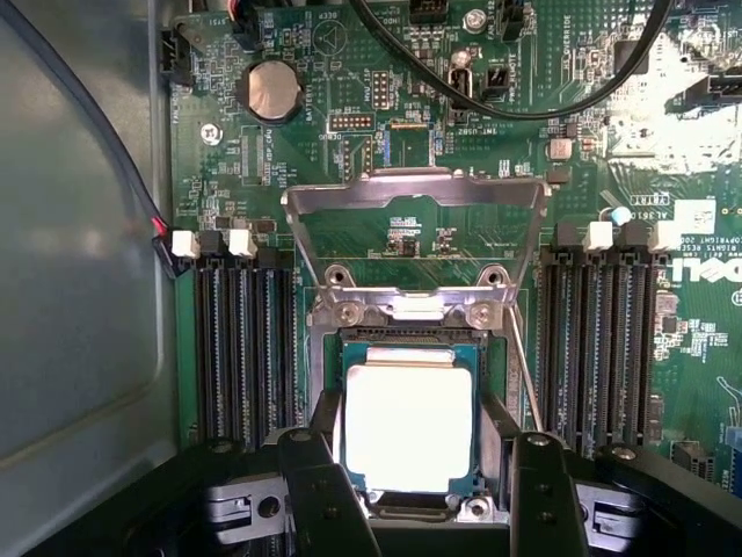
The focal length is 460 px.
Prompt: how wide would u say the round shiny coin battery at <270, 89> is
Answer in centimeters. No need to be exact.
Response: Measured across, the round shiny coin battery at <270, 89> comes to 2 centimeters.

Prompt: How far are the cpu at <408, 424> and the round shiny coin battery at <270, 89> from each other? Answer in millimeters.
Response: The straight-line distance between the cpu at <408, 424> and the round shiny coin battery at <270, 89> is 123 millimeters.

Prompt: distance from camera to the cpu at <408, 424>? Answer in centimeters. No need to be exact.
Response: The cpu at <408, 424> has a depth from the camera of 14 centimeters.

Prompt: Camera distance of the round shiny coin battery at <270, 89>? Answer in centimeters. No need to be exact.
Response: From where the picture was taken, the round shiny coin battery at <270, 89> is about 16 centimeters away.

